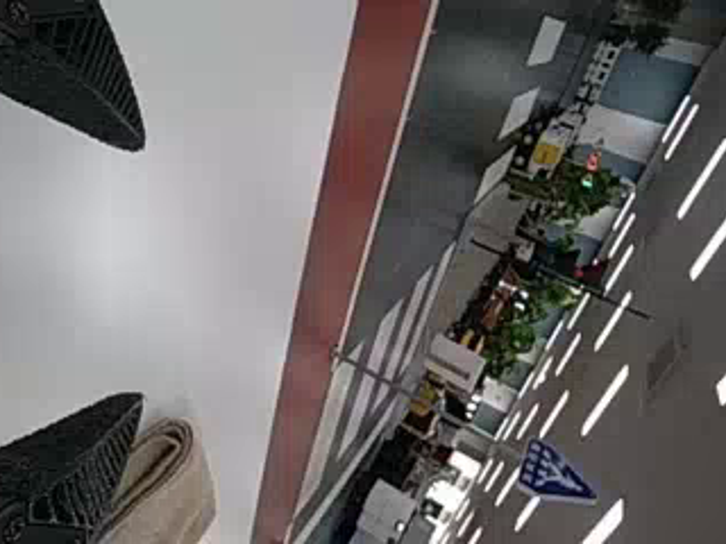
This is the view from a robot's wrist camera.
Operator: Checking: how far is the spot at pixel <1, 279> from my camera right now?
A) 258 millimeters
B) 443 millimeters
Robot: A)
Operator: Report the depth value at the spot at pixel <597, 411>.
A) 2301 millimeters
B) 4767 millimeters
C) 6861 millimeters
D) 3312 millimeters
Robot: C)
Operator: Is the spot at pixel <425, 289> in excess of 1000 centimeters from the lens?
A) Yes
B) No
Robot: B)
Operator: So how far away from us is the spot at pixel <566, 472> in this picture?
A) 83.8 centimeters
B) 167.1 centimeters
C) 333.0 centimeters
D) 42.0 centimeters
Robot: C)
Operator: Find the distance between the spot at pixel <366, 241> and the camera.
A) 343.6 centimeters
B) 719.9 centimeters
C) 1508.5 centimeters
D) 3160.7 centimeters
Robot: A)
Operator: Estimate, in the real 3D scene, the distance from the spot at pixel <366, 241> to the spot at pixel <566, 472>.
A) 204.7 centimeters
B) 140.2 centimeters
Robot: A)
